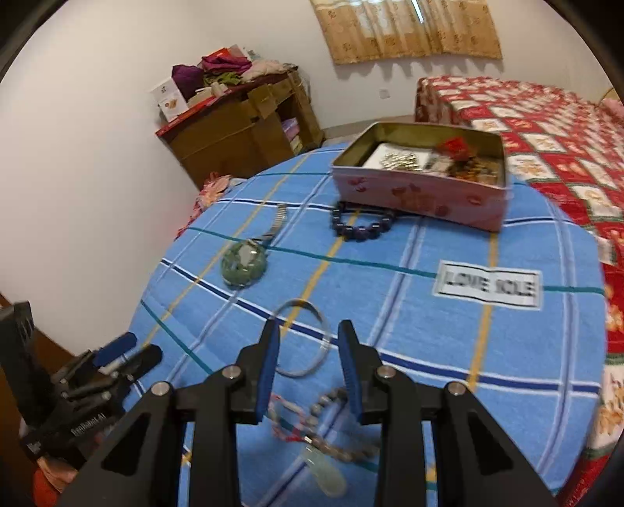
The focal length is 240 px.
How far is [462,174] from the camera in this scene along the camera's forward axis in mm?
200

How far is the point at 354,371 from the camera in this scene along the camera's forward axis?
0.260 feet

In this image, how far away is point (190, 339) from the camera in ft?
0.750

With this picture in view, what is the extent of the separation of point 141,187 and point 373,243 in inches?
49.88

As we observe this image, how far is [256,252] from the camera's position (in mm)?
263

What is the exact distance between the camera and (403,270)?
0.642 feet

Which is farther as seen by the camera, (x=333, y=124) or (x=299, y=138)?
(x=333, y=124)

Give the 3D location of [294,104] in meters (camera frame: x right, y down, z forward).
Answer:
(-0.078, -1.213, 1.496)

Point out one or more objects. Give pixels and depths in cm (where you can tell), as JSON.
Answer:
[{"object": "thin silver bangle", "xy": [302, 337]}, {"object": "blue checked worktop", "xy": [409, 312], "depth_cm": 17.0}]

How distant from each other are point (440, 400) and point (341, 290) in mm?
149

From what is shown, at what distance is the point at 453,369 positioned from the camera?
127mm

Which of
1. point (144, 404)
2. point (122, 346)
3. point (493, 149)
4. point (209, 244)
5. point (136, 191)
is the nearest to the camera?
point (144, 404)

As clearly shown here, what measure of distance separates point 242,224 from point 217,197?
907 mm

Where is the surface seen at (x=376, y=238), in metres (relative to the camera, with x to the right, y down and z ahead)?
(0.072, -0.029, 0.234)

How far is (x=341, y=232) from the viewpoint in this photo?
255mm

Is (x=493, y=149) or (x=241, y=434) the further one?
(x=493, y=149)

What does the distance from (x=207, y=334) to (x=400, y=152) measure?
1.137 ft

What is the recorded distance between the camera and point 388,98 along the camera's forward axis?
1.577 metres
